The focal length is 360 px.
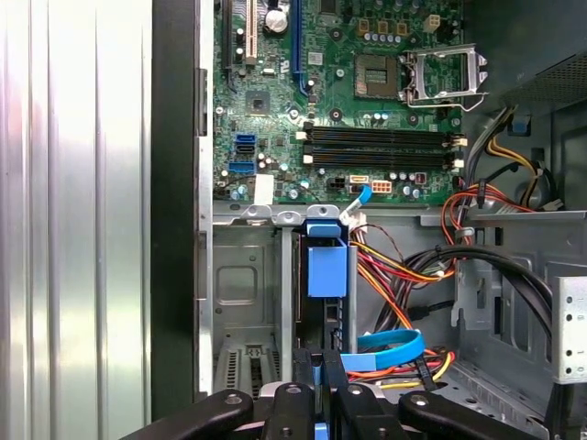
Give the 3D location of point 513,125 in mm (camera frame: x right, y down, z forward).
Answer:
(228, -104, 372)

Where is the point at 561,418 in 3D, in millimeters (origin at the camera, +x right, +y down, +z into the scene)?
(165, 119, 221)

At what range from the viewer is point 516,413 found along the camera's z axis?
0.782ft

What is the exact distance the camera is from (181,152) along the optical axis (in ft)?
0.544

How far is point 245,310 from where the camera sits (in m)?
0.341

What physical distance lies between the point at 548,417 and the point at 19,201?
1.433 ft

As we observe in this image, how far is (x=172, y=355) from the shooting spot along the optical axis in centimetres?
16.4

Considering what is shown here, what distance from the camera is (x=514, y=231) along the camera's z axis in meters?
0.287

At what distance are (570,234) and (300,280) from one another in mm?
183

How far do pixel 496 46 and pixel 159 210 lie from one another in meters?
0.320

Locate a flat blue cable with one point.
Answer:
[389, 348]

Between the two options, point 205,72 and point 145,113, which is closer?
point 205,72

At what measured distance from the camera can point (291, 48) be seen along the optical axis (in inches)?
13.12

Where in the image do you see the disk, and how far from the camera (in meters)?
[327,267], 0.190 meters

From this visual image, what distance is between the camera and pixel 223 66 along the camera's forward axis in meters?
0.322

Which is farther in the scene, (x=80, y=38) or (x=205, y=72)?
(x=80, y=38)

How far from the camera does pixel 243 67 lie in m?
0.326

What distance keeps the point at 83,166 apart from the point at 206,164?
0.214 meters

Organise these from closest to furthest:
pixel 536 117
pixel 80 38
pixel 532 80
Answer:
pixel 532 80, pixel 80 38, pixel 536 117
